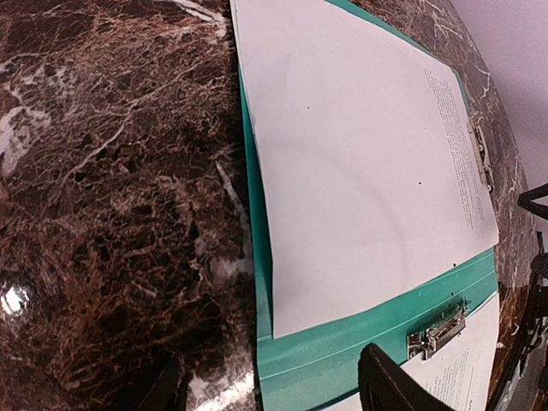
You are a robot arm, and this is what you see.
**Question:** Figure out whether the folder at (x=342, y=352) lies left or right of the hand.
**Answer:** right

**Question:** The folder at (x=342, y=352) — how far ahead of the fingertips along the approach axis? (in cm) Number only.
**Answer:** 3.6

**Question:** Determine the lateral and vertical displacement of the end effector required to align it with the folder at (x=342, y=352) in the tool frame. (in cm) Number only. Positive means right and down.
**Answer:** (3.9, 4.3)

